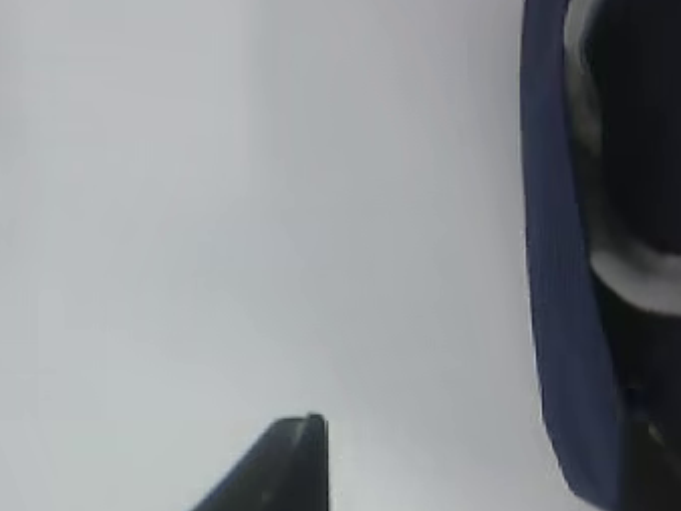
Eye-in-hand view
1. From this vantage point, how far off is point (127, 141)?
Depth: 18.0in.
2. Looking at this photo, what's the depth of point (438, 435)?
That's 16.5in.
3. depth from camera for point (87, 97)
Estimated at 18.2in.
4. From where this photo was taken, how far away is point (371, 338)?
I'd estimate 16.9in.
